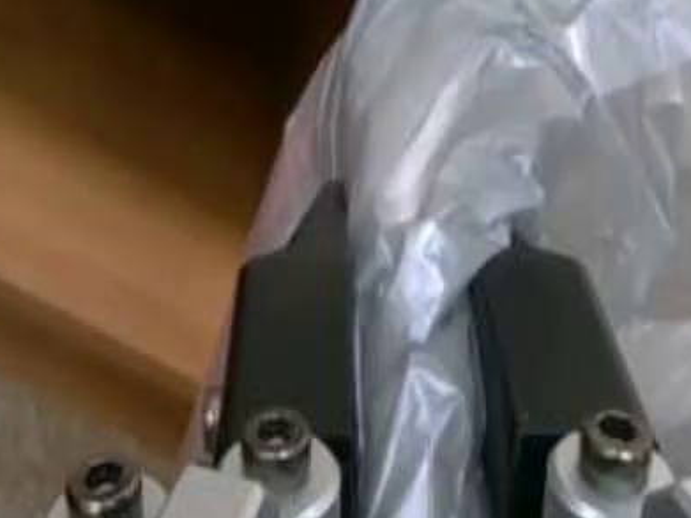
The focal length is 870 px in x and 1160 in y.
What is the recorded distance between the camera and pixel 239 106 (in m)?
0.54

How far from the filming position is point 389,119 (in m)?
0.13

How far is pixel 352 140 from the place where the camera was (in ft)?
0.44

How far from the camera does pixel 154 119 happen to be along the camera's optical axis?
495mm

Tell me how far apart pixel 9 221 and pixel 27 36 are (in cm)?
10.2

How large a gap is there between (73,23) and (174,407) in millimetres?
189

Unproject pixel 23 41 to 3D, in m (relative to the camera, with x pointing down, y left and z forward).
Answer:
(-0.092, 0.181, 0.474)

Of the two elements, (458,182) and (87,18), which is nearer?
(458,182)

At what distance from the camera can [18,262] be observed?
16.07 inches

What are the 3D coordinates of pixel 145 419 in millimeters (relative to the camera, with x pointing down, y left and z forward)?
(62, 102, 440)

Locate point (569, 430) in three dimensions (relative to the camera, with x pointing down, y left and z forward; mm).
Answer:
(15, -26, 101)

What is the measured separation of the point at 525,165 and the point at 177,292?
0.34 metres

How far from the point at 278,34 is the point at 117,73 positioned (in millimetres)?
122

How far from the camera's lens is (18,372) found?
431 mm

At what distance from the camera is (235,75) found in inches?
21.63

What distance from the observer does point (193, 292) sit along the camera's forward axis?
17.75 inches

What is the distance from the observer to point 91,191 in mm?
450

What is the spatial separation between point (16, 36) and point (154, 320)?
0.15 m

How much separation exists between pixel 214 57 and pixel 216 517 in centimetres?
48.4

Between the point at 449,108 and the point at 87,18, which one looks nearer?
the point at 449,108

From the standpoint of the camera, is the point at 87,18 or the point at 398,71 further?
the point at 87,18
